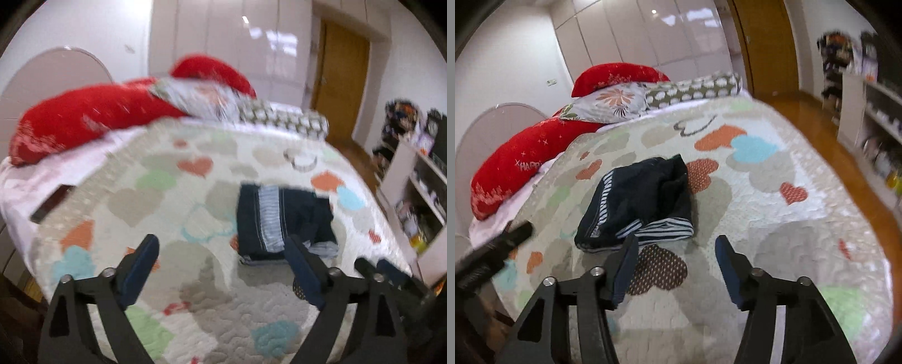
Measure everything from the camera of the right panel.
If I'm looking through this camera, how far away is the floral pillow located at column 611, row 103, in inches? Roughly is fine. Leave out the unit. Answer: 27
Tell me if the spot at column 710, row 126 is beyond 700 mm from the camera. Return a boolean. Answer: False
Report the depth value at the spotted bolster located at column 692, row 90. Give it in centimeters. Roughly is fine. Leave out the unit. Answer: 61
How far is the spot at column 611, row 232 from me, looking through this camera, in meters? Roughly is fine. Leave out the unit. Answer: 0.20
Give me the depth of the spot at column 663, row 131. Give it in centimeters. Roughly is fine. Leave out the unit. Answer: 47
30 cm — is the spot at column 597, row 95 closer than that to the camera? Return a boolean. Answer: False
